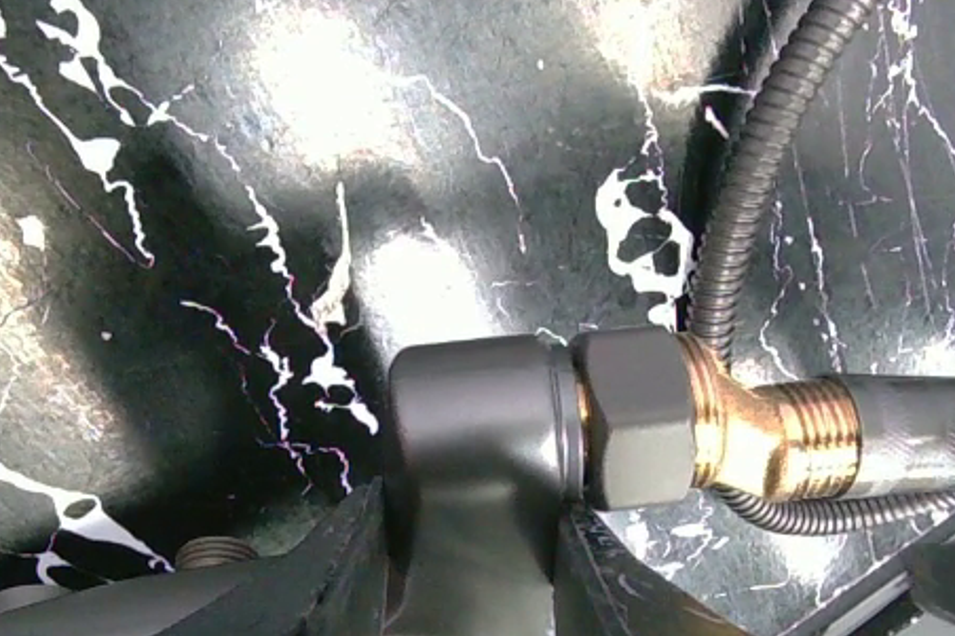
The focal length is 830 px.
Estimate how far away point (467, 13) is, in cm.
18.4
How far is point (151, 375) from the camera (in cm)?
18.9
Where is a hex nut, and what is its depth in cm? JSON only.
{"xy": [632, 370], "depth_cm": 12.3}
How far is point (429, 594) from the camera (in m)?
0.14
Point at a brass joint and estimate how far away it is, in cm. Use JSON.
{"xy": [782, 442], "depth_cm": 12.7}
